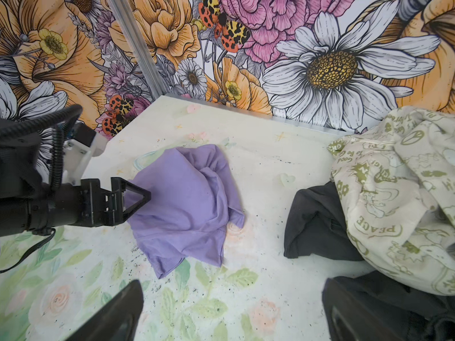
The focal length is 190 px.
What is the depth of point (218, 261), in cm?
35.2
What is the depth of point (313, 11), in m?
0.38
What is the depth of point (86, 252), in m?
0.42
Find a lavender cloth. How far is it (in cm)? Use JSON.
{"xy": [179, 224], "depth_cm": 38.5}
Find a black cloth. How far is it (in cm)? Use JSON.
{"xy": [382, 309], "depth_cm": 25.4}
